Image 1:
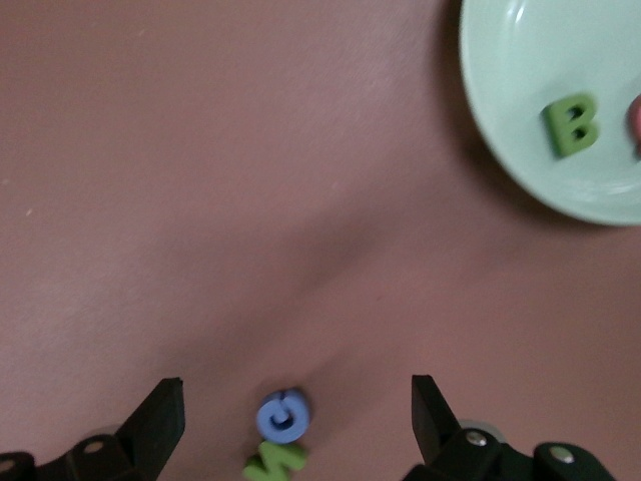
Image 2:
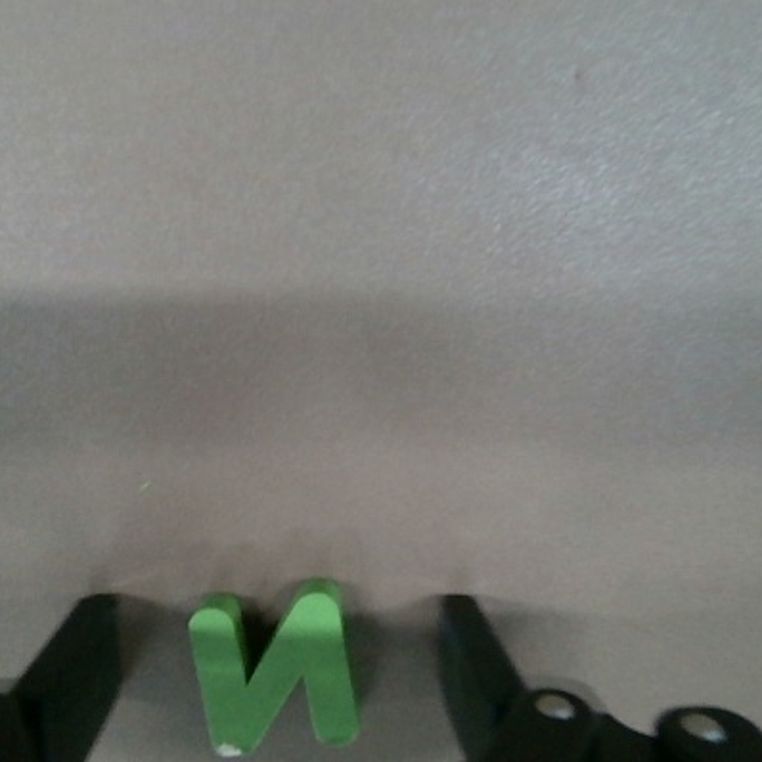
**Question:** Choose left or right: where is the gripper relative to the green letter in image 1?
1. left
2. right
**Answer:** 1. left

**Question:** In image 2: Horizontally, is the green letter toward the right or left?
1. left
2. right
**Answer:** 1. left

